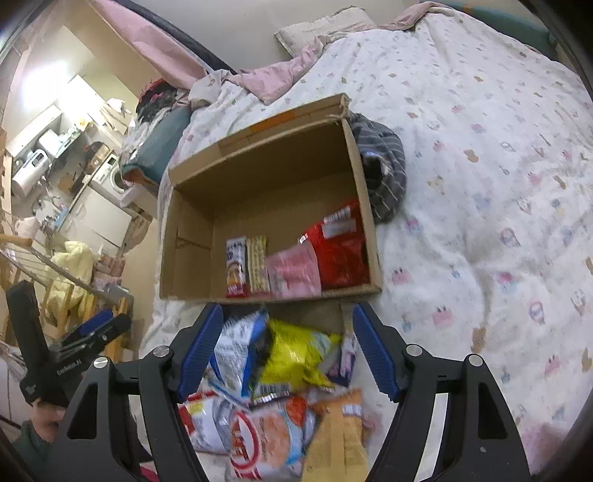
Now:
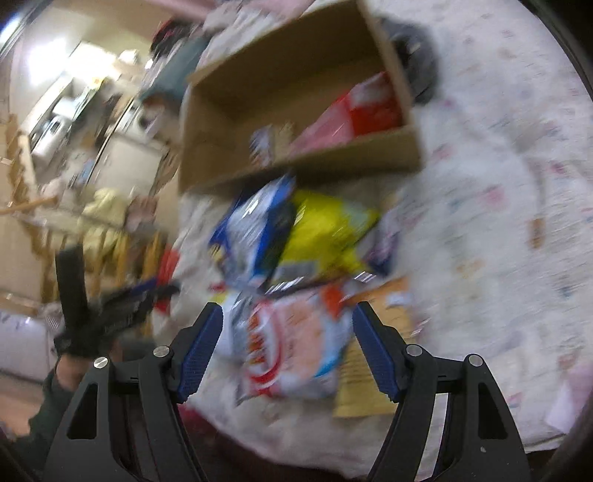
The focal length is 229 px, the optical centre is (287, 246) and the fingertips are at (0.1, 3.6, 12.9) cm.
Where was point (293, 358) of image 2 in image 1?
[267, 453]
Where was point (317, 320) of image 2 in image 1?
[283, 426]
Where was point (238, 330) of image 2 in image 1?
[222, 426]
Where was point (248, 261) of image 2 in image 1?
[236, 385]
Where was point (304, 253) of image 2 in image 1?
[278, 375]
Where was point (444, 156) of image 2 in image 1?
[402, 279]
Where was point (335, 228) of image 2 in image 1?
[305, 354]
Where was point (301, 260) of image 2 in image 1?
[275, 381]
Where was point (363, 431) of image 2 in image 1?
out of view
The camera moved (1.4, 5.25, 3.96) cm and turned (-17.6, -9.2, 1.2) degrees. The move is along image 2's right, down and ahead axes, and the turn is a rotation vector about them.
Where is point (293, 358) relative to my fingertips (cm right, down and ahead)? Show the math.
Match in image 1: (267, 453)
Lens distortion: too large to triangulate
Depth by eye ≈ 14.8 cm
Right of the camera ≈ 0.4 cm
Down from the camera ≈ 7.9 cm
From the fingertips = (right, down, depth) - fingertips = (0.4, 7.9, 14.8) - (0.1, 3.6, 12.9) = (0.3, 4.3, 1.9) cm
If I closed now, would that point be between the fingertips? no
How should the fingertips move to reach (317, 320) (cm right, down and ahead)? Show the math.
Match in image 1: (283, 426)
Lens distortion: too large to triangulate
Depth by eye ≈ 15.5 cm
Right of the camera ≈ 2.1 cm
Down from the camera ≈ 5.2 cm
From the fingertips = (right, down, depth) - fingertips = (2.1, 5.2, 15.5) - (0.1, 3.6, 12.9) = (2.0, 1.6, 2.6) cm
If I closed now, would that point be between the fingertips? no
